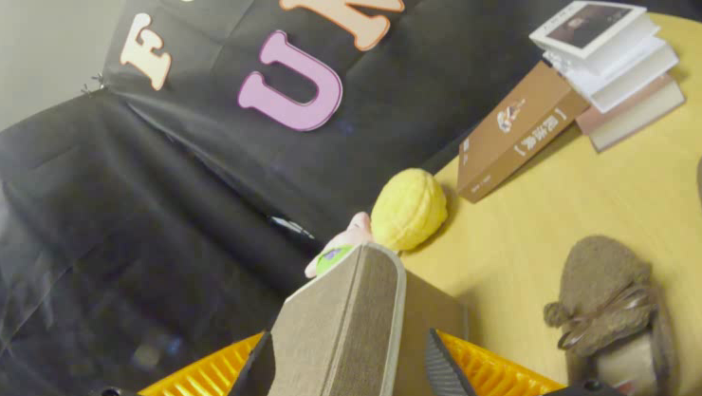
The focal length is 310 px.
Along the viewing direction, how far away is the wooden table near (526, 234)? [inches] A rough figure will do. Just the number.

14

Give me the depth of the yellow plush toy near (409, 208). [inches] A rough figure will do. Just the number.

21

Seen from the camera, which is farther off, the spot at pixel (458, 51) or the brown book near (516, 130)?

spot at pixel (458, 51)

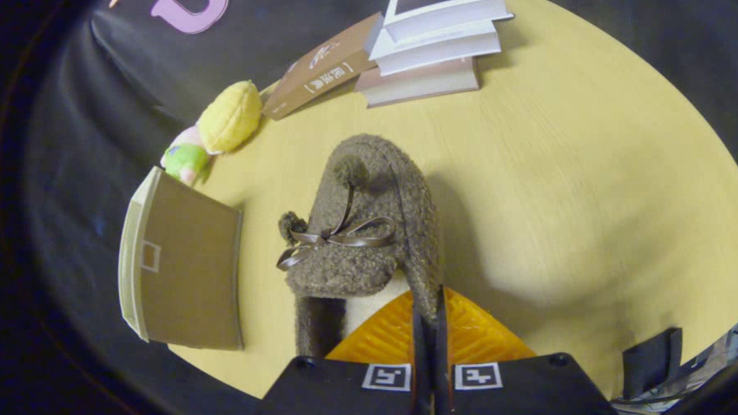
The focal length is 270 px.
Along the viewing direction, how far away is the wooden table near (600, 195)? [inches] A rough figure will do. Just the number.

7

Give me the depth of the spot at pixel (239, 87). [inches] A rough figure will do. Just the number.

21

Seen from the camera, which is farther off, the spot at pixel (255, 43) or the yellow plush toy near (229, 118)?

spot at pixel (255, 43)

